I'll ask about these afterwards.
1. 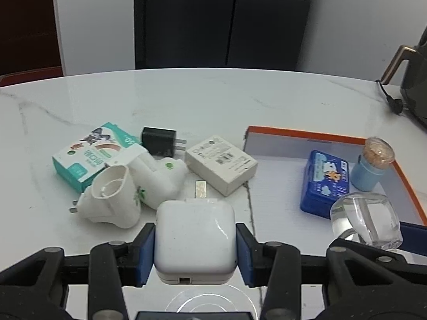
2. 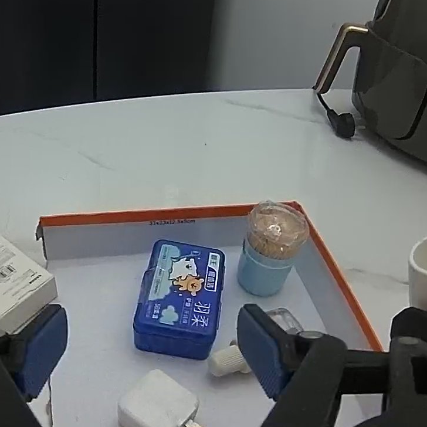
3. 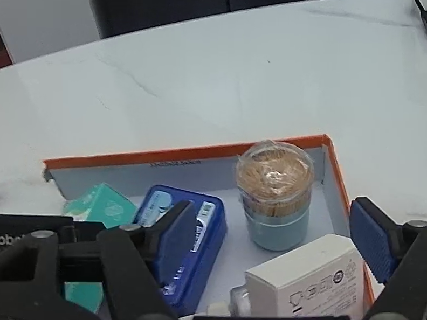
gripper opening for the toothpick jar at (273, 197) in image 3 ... 43 mm
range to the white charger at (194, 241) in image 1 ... 128 mm
